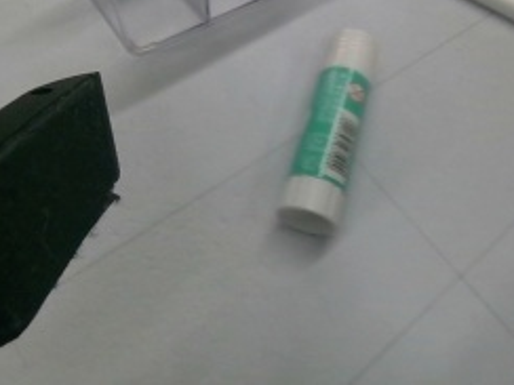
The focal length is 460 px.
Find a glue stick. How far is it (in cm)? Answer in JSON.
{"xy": [329, 129], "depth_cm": 18.9}
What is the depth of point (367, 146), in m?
0.216
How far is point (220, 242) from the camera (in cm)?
18.4
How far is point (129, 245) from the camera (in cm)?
17.9
